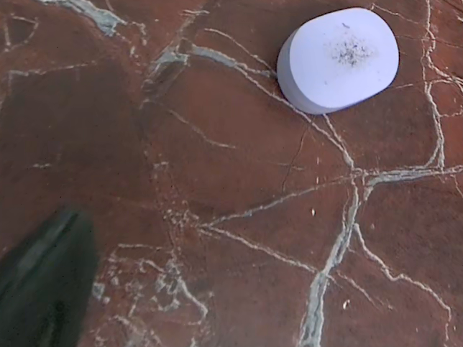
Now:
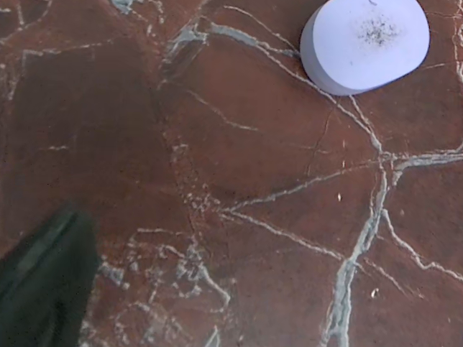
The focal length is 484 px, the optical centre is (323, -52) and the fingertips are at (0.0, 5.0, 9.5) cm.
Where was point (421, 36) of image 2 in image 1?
[391, 58]
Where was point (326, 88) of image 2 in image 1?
[301, 107]
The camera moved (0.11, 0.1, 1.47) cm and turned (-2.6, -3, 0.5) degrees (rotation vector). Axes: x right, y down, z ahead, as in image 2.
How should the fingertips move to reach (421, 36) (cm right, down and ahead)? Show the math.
Match in image 1: (391, 58)
Lens distortion: small
Without the rotation = (391, 58) rotated by (2.6, 3, -0.5) degrees = (417, 35)
Shift in x = 417 - 421 = -4 px, too small to triangulate
Depth by eye ≈ 22.0 cm
Right of the camera ≈ 4.5 cm
Down from the camera ≈ 3.8 cm
From the fingertips = (right, down, depth) - fingertips = (4.5, 3.8, 22.0) - (0.0, 5.0, 9.5) = (4.5, -1.2, 12.5) cm
Would closing now pinch that exact spot? no
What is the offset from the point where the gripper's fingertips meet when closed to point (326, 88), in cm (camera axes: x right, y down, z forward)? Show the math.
Match in image 1: (301, 107)
Lens distortion: small
Without the rotation = (301, 107) rotated by (2.6, 3, -0.5) degrees = (328, 83)
Shift in y = 83 - 88 = -5 px, too small to triangulate
Depth by eye ≈ 20.9 cm
Right of the camera ≈ 0.1 cm
Down from the camera ≈ 5.7 cm
From the fingertips = (right, down, depth) - fingertips = (0.1, 5.7, 20.9) - (0.0, 5.0, 9.5) = (0.1, 0.7, 11.4) cm
Would closing now pinch that exact spot? no
